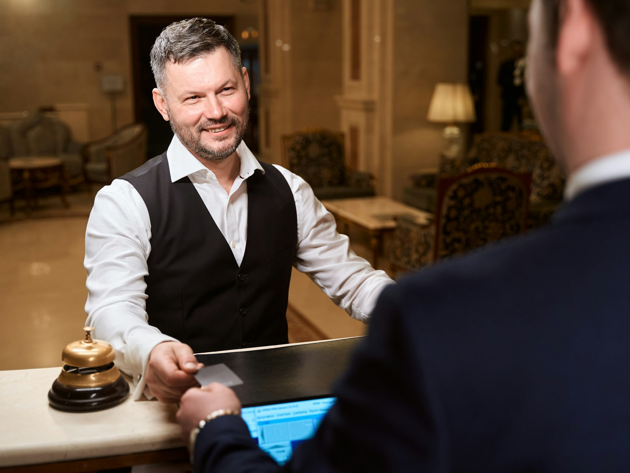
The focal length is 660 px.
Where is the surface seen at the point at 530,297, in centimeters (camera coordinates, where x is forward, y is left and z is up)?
(53, -17, -5)

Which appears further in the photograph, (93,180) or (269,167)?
(93,180)

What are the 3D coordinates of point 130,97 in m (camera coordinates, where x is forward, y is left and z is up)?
(12.23, 3.41, 2.58)

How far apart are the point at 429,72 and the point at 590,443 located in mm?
7202

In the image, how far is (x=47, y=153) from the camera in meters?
9.74

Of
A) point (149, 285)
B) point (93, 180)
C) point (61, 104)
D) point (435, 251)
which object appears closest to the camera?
point (149, 285)

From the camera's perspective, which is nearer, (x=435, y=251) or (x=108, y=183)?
(x=435, y=251)

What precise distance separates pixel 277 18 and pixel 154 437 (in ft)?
32.6

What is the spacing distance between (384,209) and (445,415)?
5.65m

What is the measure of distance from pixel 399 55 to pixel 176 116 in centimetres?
586

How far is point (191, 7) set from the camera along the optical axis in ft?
41.3

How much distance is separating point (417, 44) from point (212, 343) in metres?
6.19

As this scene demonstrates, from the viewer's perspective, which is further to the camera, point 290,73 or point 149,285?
point 290,73

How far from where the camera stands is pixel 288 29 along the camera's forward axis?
1007 cm

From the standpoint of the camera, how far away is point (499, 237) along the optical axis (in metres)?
4.24

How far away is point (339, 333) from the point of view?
444 centimetres

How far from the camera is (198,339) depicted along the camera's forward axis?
5.44 ft

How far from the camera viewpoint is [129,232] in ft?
5.12

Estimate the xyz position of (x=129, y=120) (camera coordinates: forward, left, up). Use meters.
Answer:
(12.27, 3.45, 2.16)

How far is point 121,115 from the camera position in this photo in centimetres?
1220

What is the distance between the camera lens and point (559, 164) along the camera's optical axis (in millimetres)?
619

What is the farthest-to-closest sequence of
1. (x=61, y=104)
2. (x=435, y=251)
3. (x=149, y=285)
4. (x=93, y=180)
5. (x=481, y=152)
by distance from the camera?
(x=61, y=104)
(x=93, y=180)
(x=481, y=152)
(x=435, y=251)
(x=149, y=285)

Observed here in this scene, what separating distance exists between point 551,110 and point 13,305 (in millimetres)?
5192
